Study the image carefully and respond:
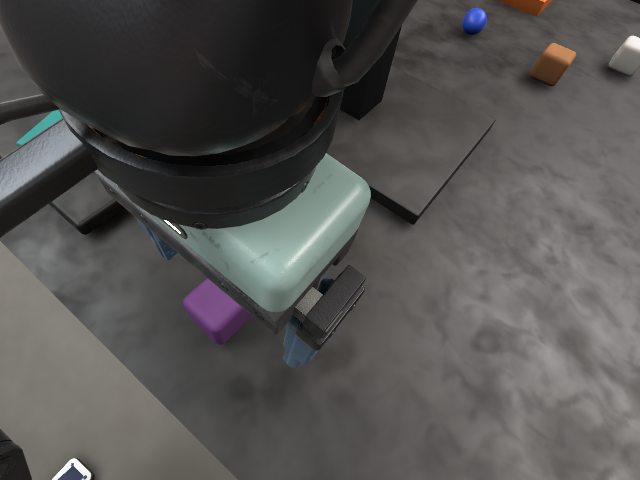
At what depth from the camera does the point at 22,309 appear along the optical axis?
3.640 feet

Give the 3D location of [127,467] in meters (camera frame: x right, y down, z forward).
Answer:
(-0.477, 0.564, 0.926)

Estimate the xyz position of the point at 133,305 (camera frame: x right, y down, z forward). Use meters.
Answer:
(-0.159, 0.056, 0.318)

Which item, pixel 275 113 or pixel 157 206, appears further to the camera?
pixel 157 206

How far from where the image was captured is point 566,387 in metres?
0.313

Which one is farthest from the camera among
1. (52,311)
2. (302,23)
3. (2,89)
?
(52,311)

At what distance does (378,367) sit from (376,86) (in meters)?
0.304

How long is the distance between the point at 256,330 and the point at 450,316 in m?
0.173

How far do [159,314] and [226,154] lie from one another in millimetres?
272

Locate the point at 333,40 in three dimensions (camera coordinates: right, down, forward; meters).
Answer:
(0.003, -0.040, 0.075)

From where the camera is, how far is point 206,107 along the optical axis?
0.200 feet

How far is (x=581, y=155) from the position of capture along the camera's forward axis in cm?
47.2

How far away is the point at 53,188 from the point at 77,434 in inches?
45.42

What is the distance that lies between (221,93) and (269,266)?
0.170ft

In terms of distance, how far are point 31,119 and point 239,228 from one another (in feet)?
1.400

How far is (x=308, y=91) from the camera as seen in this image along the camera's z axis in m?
0.077

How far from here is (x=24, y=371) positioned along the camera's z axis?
3.350 feet

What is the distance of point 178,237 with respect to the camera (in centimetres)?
12.9

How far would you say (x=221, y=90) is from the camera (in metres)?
0.059

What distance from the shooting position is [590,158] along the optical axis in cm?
47.0

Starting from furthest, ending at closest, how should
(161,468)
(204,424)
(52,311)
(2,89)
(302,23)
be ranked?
(52,311) → (161,468) → (2,89) → (204,424) → (302,23)

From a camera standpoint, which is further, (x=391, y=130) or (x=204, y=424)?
(x=391, y=130)

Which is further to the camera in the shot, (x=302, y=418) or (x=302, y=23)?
(x=302, y=418)
